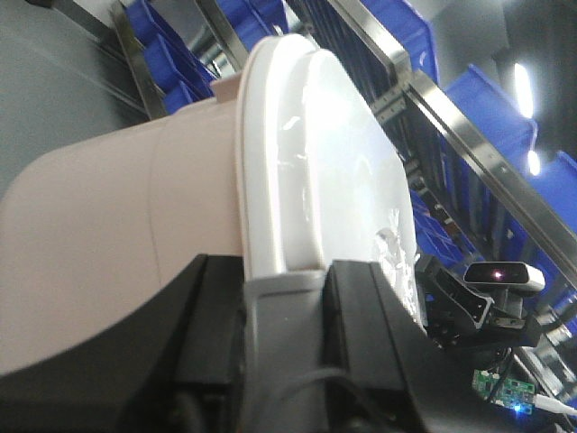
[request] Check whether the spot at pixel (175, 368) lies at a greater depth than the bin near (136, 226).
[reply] nope
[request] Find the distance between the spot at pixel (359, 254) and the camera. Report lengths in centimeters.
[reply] 15.7 cm
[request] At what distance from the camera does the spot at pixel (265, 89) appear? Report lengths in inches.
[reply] 4.8 in
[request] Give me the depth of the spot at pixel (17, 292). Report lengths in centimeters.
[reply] 17.2 cm
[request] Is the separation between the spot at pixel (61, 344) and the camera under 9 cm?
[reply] nope
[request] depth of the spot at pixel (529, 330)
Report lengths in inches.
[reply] 14.9 in
